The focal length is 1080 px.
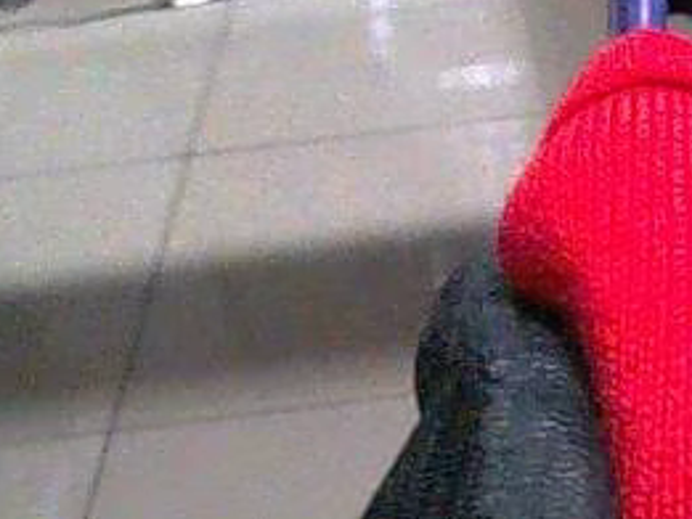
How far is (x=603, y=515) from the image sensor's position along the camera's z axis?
0.195ft

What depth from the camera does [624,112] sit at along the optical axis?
0.244ft

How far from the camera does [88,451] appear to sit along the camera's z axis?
117.9 cm

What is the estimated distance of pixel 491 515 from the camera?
5.9 cm

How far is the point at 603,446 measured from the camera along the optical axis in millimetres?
64

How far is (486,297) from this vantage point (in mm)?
80

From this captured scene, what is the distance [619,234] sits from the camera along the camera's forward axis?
0.07 meters
